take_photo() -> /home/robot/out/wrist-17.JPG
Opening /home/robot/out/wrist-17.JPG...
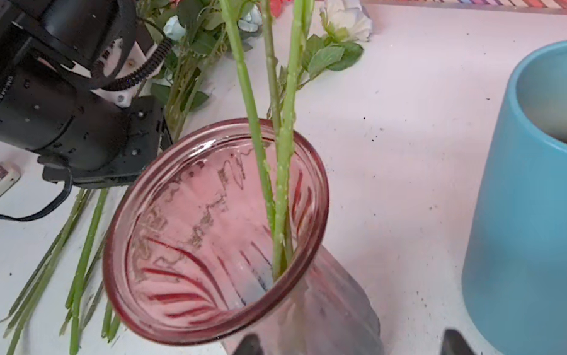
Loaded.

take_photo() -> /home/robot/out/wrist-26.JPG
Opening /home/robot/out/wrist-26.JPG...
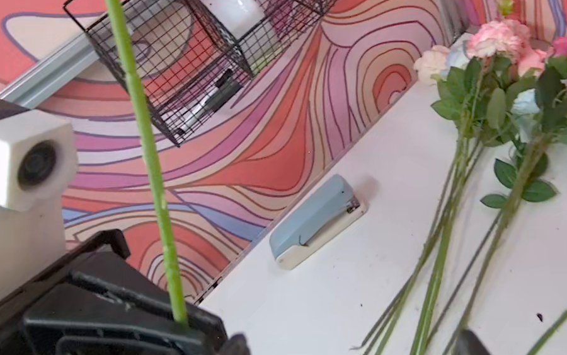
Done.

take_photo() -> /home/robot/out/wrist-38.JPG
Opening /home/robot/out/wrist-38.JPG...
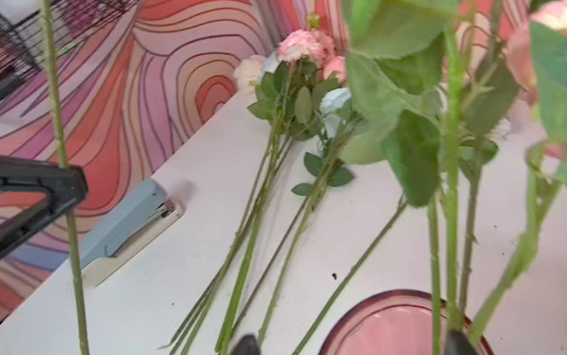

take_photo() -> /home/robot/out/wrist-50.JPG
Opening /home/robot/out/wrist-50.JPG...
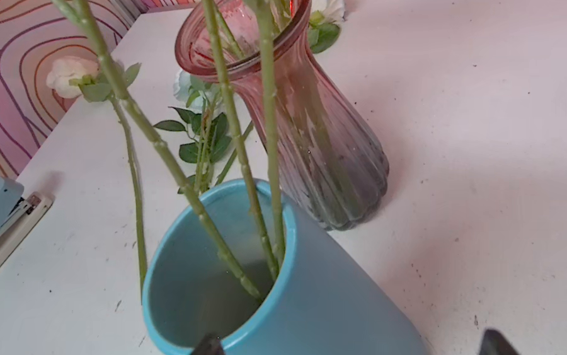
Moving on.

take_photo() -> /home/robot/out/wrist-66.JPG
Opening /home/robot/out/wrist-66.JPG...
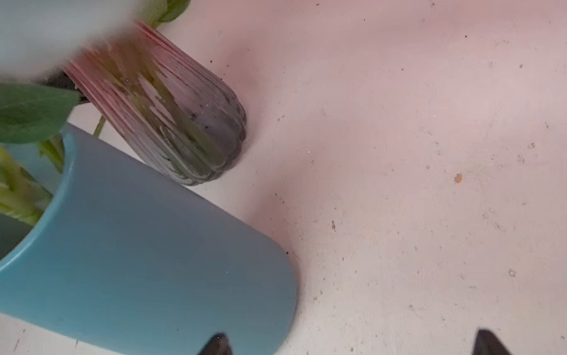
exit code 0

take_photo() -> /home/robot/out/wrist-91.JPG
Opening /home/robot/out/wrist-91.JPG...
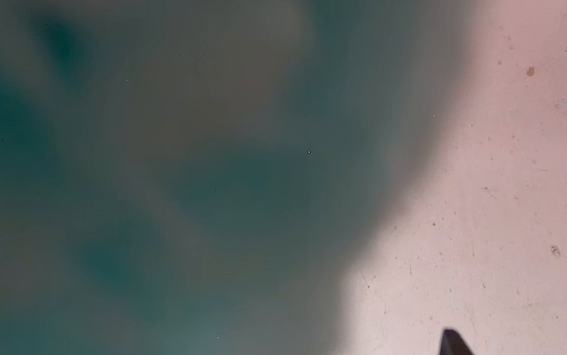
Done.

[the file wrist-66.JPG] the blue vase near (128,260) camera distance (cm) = 21.1
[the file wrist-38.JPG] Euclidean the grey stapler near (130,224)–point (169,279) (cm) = 9.1
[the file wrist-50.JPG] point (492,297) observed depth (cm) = 32.5
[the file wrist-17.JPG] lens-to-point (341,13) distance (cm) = 53.7
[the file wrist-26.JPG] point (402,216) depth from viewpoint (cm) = 60.3
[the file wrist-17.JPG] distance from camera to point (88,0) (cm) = 30.0
